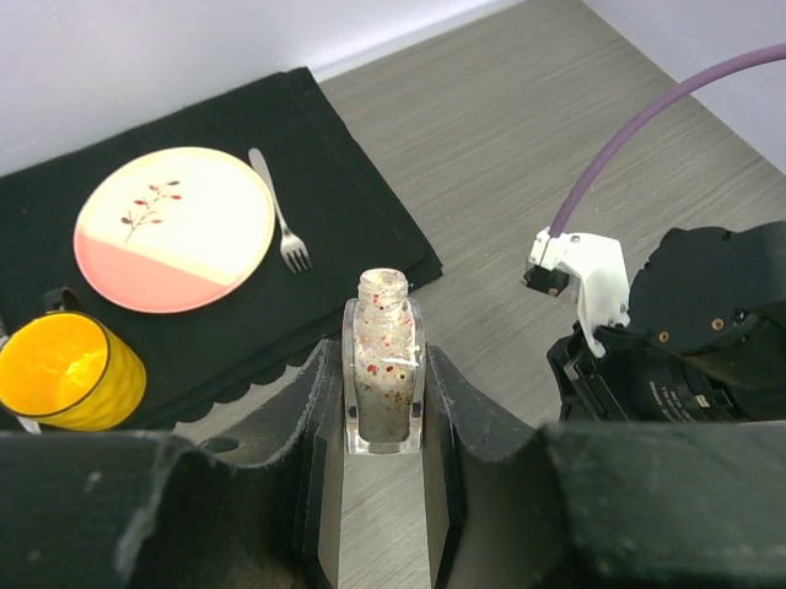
### A person stands in front of the camera, facing it. Which of their hands, right or left, is farther from the pink plate at (173, 232)?
Left

### By the rule that equal-sized things look smaller with distance, which of two equal-sized objects at these positions would seem largest, the yellow cup or the bottle at (383, 344)?
The bottle

### Counting items across the picture from one side, which side, right or left, should you count from for the yellow cup to be counted before the bottle at (383, 344)?
Left

### Is it a mistake to try to cover the bottle at (383, 344) with a cloth cut exactly to the outline of the pink plate at (173, 232)?
No

### If you edit the photo so the yellow cup and the bottle at (383, 344) trade places, would the bottle at (383, 344) then be on the right or left of the yellow cup?
Left

### When resizing the outline of the bottle at (383, 344) to match the pink plate at (173, 232), would a scale factor above 1 be an error?
No

